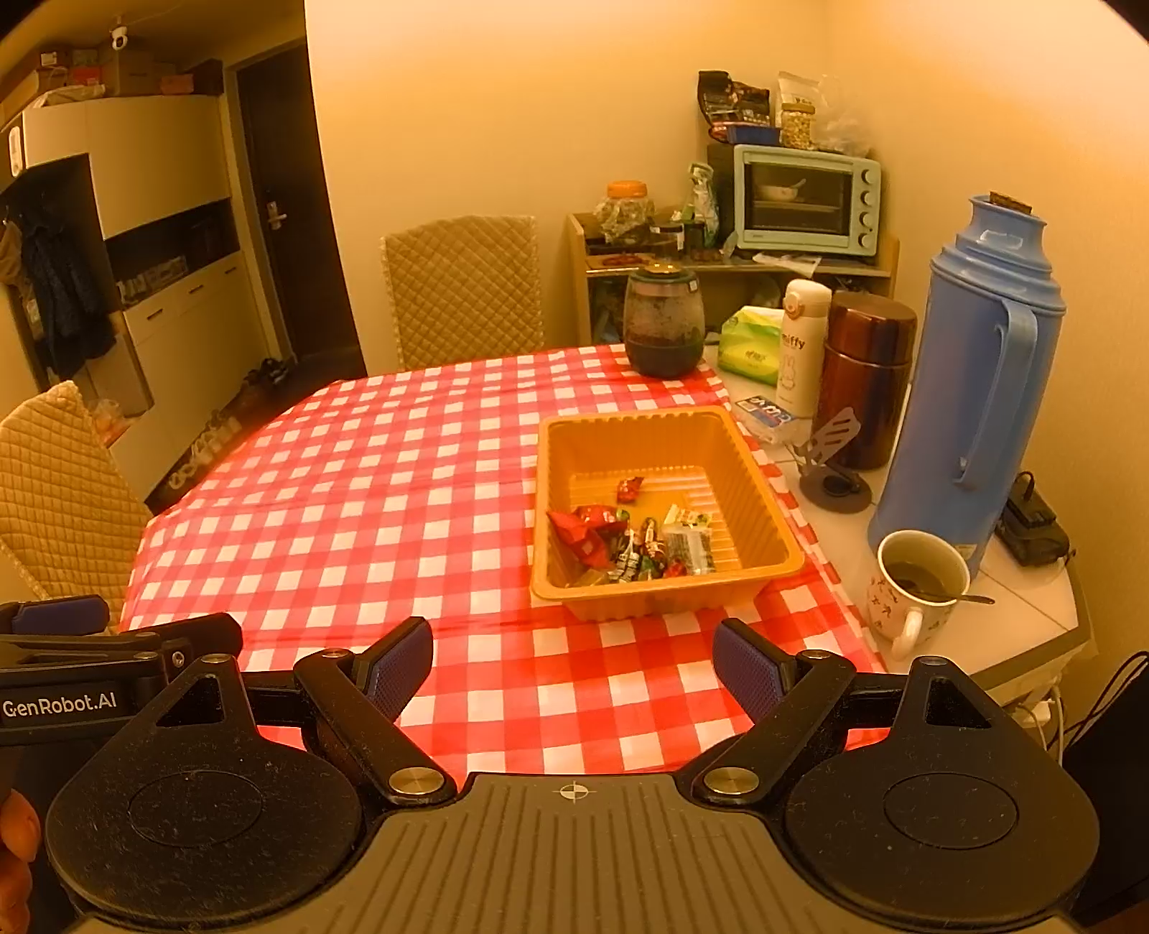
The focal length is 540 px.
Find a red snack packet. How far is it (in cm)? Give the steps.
Location: (588, 546)
Opposite edges: (557, 511), (608, 568)
Apparent size = √((608 - 557)² + (568 - 511)²) = 76 px
Real size ≈ 6.8 cm
Distance = focal length · real size / apparent size = 540 · 6.8 / 76 = 48.3 cm
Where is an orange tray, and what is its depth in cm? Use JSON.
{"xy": [691, 458], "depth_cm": 61.5}
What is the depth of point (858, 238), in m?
1.240
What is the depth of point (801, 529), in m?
0.514
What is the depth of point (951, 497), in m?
0.378
